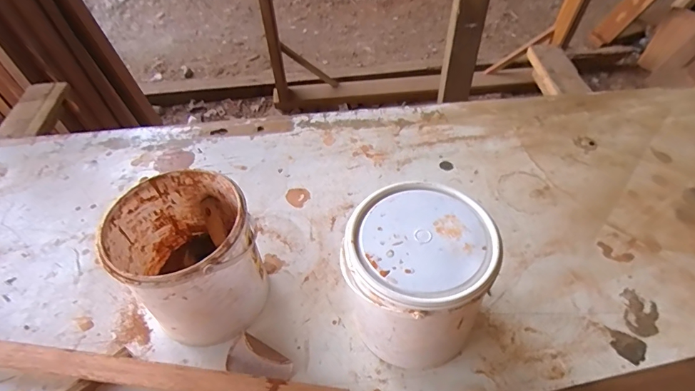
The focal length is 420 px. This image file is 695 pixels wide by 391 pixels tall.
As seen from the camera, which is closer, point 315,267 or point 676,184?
point 315,267

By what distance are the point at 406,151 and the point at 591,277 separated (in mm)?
398

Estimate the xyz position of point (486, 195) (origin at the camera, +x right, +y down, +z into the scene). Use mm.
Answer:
(259, -1, 772)

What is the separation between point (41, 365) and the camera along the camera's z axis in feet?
1.888

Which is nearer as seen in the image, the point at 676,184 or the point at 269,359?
the point at 269,359

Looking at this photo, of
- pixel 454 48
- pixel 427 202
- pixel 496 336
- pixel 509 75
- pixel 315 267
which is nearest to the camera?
pixel 427 202

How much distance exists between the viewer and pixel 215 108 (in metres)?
2.332

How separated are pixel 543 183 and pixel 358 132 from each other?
1.262ft

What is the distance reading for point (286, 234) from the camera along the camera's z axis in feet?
2.427

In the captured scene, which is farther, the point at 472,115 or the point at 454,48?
the point at 454,48

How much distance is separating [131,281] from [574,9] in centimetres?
216.6

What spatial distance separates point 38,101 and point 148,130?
0.419 m

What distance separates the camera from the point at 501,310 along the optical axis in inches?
24.80

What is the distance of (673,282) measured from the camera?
2.133ft

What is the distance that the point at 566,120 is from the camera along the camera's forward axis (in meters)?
0.905

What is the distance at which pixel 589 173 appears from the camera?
802 millimetres

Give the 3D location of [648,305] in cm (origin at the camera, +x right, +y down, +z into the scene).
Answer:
(45.3, 16.6, 62.6)

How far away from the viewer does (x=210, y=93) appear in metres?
2.292

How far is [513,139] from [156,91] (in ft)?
7.096

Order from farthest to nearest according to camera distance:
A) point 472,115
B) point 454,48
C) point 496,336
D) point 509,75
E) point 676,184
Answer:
point 509,75 → point 454,48 → point 472,115 → point 676,184 → point 496,336

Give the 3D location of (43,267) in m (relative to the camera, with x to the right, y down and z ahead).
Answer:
(-0.514, 0.123, 0.705)

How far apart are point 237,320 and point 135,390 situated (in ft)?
0.527

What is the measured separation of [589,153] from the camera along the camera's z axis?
0.838m
